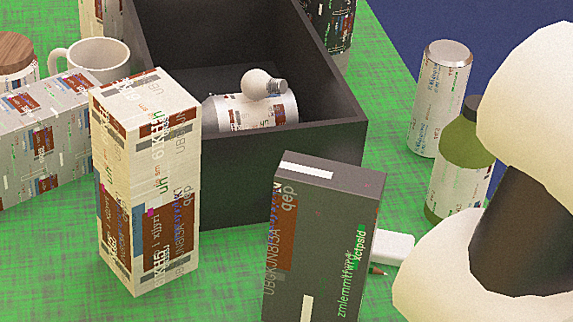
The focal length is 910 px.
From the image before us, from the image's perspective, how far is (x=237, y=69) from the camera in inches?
45.84

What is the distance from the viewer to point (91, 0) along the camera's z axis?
3.535 ft

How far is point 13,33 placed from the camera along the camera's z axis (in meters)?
0.980

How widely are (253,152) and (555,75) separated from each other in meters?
0.373

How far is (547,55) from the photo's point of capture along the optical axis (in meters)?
0.586

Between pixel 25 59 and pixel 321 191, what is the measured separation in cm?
39.4

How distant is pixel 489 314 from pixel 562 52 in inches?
7.22

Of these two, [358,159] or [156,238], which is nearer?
[156,238]

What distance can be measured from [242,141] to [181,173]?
93 mm

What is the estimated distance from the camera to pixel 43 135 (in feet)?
3.006

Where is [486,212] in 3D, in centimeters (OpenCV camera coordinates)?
(14.0, 3.6, 63.9)

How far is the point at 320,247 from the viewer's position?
77.1 cm

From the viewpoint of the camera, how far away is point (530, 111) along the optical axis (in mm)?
579

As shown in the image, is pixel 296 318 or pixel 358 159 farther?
pixel 358 159

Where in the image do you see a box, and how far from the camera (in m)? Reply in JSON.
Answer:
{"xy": [20, 141], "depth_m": 0.900}

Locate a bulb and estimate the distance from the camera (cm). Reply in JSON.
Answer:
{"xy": [261, 85], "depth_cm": 98.2}

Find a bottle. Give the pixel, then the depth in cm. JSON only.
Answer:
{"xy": [459, 167], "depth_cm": 90.8}

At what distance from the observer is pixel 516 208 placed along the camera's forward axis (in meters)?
0.609

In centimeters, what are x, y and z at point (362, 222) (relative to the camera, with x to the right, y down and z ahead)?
(6.2, 5.0, 74.1)
